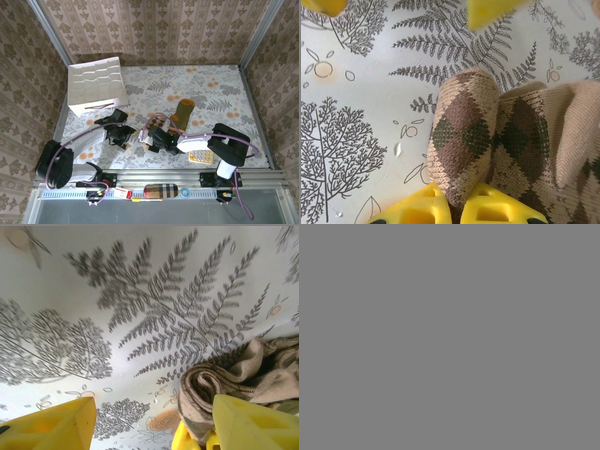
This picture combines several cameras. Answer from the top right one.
Distance of the tan-and-brown argyle sock near (465, 132) relative to the spot at pixel (349, 167) in meters? Just the number. 0.062
Determine whether the spot at pixel (422, 141) is located at a distance greater than 0.05 m from the camera. True or false? true
Order the spot at pixel (349, 167) and the tan-and-brown argyle sock near (465, 132) by distance to the camera: which is closest? tan-and-brown argyle sock near (465, 132)
Quick one: the spot at pixel (431, 203) nearer the lens than the spot at pixel (553, 221)? True or false? true
I'd like the distance from the camera to the spot at pixel (551, 169). (in meters) Just the number. 0.099
the spot at pixel (365, 56) further from lens than the spot at pixel (312, 172)
True or false? true
